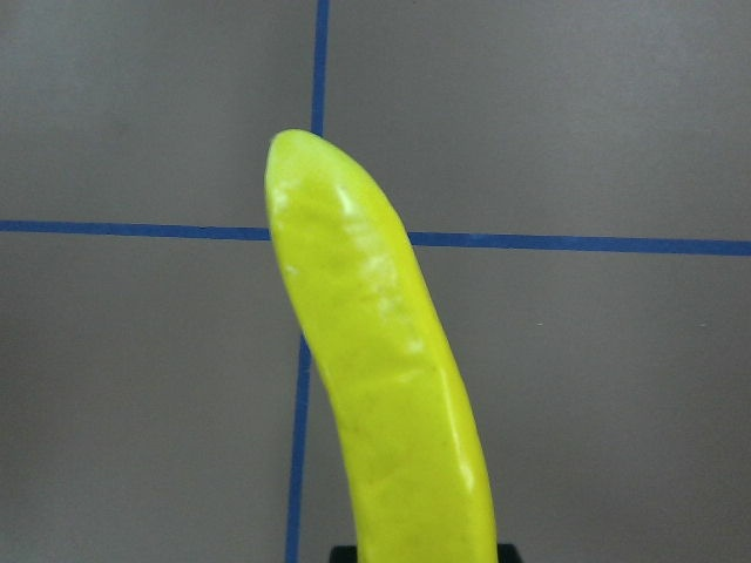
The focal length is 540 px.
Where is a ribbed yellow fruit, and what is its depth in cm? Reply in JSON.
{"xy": [364, 307], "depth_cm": 13.6}
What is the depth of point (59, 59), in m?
0.48
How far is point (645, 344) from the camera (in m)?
0.37
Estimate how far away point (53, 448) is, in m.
0.45
